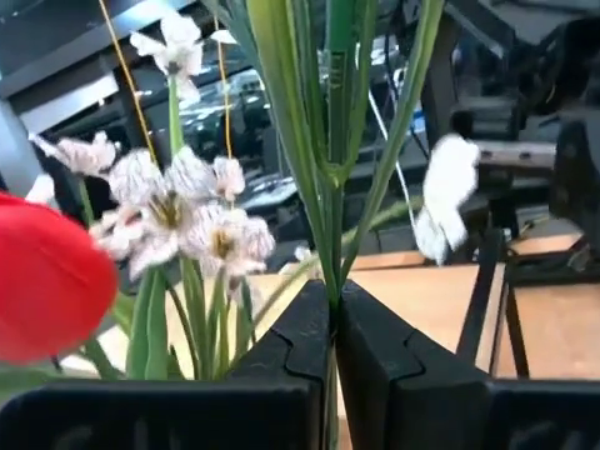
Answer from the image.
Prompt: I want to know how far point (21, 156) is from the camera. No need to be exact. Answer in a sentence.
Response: Point (21, 156) sits about 3615 mm away.

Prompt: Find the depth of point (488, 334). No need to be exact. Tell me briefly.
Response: Looks like 265 mm.

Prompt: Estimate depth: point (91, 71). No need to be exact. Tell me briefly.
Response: Somewhere near 3540 mm.

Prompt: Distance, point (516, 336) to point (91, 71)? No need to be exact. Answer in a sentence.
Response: That's roughly 4000 mm.

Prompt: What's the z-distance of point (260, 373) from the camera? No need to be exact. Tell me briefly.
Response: Somewhere near 60 mm.

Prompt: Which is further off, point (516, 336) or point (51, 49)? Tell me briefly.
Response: Point (51, 49), I'd say.

